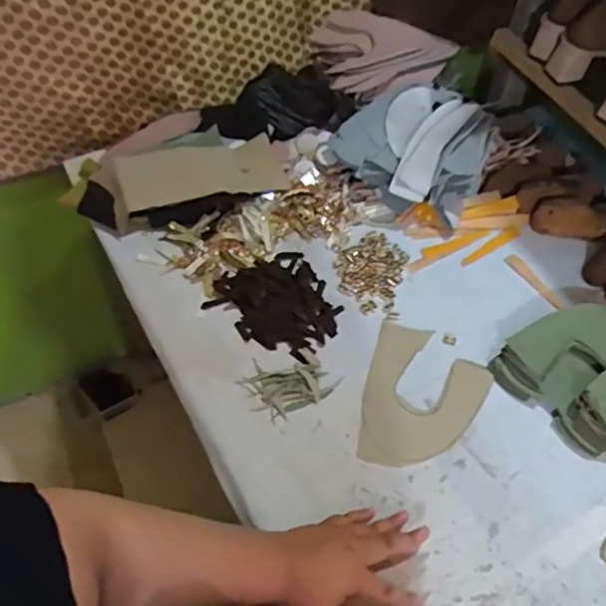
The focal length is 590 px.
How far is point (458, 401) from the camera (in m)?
0.742
